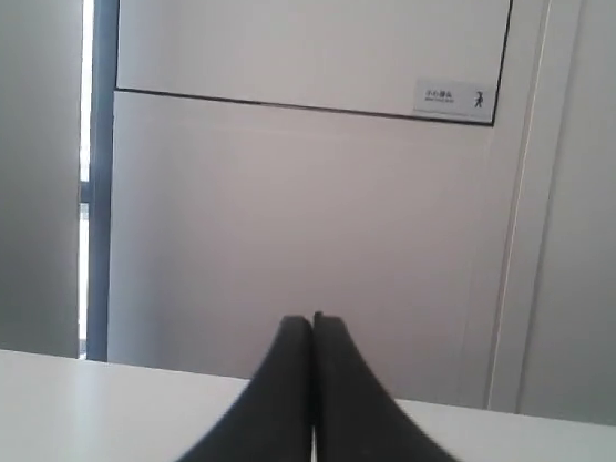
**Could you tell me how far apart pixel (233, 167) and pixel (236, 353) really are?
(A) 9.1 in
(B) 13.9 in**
(B)

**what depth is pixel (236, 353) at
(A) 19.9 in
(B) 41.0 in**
(B)

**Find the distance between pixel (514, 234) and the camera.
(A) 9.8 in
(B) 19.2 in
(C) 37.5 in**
(C)

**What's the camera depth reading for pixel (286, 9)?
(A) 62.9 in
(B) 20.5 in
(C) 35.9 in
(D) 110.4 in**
(C)

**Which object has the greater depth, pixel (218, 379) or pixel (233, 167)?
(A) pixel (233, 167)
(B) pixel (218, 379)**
(A)

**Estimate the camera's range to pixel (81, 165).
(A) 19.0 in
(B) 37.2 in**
(B)

